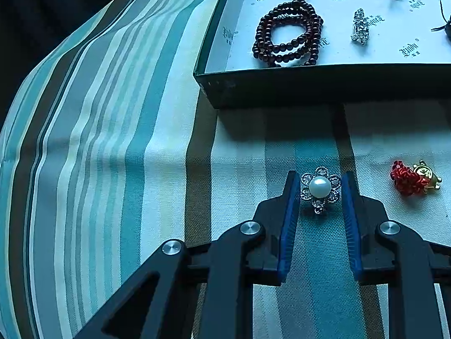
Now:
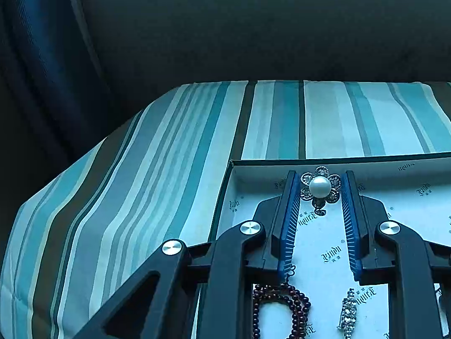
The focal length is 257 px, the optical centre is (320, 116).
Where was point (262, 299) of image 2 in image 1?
[275, 23]
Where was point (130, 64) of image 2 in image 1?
out of view
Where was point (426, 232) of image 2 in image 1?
out of view
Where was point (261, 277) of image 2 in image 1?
on the gripper
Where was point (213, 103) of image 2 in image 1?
out of view
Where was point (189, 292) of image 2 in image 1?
on the gripper
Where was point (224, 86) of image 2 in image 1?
out of view
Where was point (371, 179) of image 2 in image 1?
out of view
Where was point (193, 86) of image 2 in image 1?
out of view
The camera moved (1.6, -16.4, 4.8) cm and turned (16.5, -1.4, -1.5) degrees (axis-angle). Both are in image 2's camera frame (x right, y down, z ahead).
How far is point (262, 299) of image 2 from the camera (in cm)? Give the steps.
Match in image 1: (275, 23)
Lens distortion: too large to triangulate
Depth ~ 16.5 cm
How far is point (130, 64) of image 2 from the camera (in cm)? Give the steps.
Match in image 1: out of view, so can't triangulate
Depth ~ 58.8 cm
